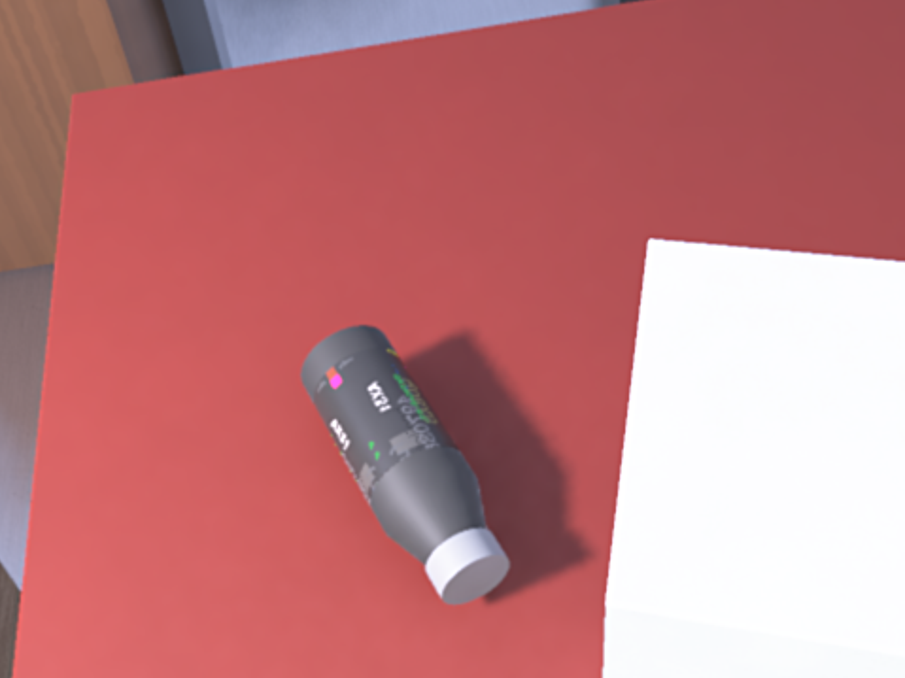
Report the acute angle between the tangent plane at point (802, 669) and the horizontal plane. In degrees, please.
90

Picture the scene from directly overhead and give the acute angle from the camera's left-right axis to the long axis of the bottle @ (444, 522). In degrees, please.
62

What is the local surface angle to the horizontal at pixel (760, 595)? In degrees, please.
0

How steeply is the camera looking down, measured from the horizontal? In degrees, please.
52

